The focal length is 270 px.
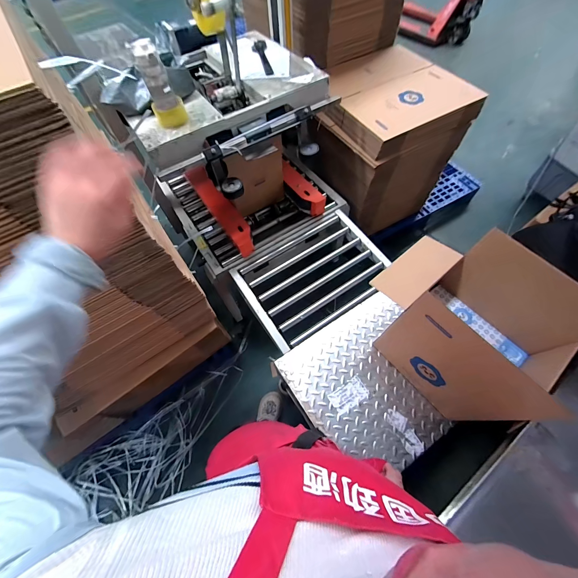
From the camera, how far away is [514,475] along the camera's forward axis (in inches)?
23.67

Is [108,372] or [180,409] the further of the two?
[180,409]

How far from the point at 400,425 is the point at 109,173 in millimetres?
1003

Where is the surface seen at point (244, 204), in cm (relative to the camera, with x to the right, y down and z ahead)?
(-20.2, -38.6, 125.0)

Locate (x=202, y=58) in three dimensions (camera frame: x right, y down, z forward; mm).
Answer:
(-368, -987, 1167)

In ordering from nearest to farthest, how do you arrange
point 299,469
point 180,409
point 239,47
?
point 299,469 → point 239,47 → point 180,409

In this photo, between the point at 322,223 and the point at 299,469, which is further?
the point at 322,223

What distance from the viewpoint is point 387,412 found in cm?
91.6

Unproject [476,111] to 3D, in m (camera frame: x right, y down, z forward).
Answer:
(0.813, -0.770, 1.181)

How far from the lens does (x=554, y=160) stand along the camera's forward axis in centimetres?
184.1

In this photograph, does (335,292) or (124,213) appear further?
(335,292)

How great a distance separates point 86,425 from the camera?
3.665 feet

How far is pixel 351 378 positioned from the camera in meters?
0.961

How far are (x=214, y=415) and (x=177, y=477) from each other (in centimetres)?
30.3

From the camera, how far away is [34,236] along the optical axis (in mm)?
308

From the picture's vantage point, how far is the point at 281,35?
1.108m

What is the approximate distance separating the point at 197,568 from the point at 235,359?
4.743ft

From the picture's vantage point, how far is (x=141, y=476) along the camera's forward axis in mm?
1292

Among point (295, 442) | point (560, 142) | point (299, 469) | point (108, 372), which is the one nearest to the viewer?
point (299, 469)

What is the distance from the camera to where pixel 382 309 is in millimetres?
1081

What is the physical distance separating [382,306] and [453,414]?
1.388ft

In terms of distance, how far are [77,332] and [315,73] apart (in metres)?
1.114

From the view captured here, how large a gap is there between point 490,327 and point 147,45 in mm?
1288
